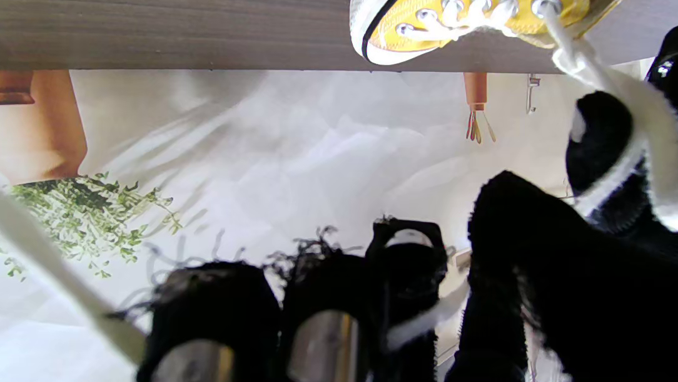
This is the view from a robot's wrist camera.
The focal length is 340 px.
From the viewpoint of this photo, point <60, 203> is 36.9 centimeters away.
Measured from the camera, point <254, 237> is 49.5 centimeters away.
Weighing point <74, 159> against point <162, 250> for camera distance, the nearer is point <74, 159>.
